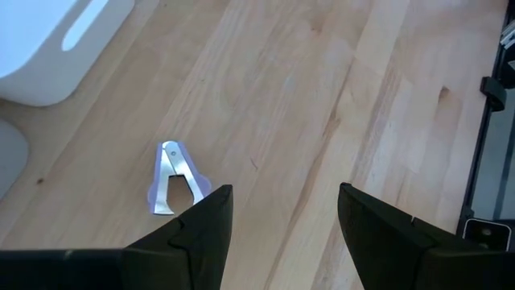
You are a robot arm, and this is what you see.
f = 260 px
Prompt: For this image, determine the depth of the lilac staple remover seen at <174, 159>. (Unit: cm) Tell me briefly.
Response: Depth: 19.3 cm.

Prompt: Determine the left-right offset of the lilac staple remover seen at <174, 159> from the fingertips. (Unit: cm) Answer in a sentence.
Response: That's 7.4 cm to the left.

